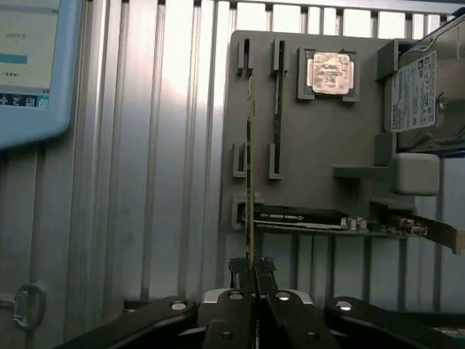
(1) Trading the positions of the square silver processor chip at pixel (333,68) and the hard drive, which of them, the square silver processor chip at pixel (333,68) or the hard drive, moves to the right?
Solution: the square silver processor chip
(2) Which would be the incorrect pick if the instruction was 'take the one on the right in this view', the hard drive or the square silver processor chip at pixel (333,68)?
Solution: the square silver processor chip
